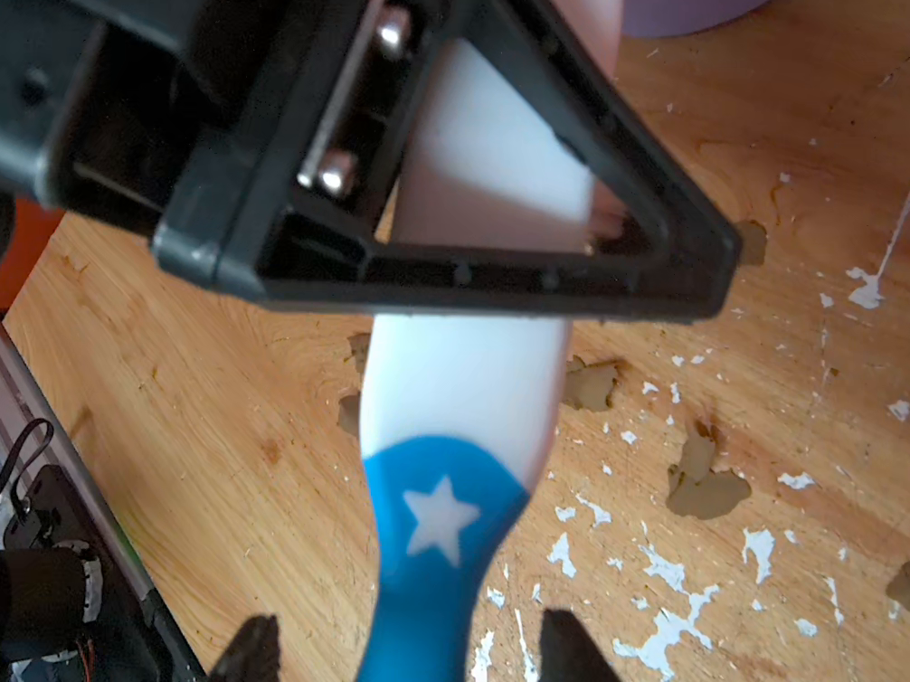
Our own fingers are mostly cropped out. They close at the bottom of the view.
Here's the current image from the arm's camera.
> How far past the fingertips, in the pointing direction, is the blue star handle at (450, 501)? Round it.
1 centimeter
